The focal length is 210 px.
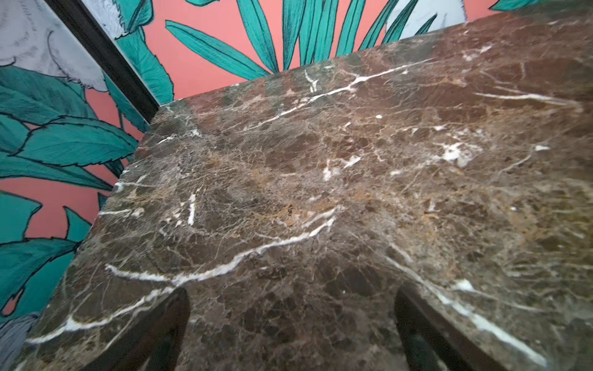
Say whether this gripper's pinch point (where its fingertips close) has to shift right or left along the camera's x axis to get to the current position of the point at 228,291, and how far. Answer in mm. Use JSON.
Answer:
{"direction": "left", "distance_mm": 50}

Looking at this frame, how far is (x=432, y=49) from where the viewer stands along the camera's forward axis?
303 millimetres

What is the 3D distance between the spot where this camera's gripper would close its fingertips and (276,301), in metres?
0.062

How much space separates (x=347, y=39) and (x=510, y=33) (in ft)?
0.746

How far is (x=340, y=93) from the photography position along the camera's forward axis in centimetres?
29.0

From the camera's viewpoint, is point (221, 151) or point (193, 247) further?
point (221, 151)

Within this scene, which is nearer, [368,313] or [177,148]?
[368,313]

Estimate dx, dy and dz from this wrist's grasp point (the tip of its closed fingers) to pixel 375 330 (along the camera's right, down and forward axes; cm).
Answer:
(5.0, 3.5, 3.1)

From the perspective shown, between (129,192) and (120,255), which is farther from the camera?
(129,192)

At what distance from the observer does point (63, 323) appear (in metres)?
0.173

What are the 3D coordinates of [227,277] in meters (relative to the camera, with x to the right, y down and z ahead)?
(-0.053, 0.072, 0.166)

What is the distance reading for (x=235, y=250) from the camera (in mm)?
179

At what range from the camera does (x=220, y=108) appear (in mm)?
339

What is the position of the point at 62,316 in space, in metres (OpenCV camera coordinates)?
(-0.198, 0.108, 0.177)

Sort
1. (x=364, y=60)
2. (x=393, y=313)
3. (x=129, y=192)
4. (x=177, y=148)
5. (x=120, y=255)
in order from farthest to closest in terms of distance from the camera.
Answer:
(x=364, y=60), (x=177, y=148), (x=129, y=192), (x=120, y=255), (x=393, y=313)

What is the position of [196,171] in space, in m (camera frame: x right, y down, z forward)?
(-0.120, -0.012, 0.257)

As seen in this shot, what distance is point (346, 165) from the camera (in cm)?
20.9

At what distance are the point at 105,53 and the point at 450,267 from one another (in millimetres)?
558

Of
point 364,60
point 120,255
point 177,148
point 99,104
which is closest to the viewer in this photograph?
point 120,255

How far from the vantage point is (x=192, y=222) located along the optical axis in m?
0.208

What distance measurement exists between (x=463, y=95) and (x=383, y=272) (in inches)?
8.42

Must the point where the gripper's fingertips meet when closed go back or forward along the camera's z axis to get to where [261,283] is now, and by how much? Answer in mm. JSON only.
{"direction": "forward", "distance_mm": 63}

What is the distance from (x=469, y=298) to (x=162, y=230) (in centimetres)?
25.5

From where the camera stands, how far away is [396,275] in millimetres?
142

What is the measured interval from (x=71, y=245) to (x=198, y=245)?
0.213 metres

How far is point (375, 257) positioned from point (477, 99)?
0.206 m

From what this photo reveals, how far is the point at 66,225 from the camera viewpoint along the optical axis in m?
0.268
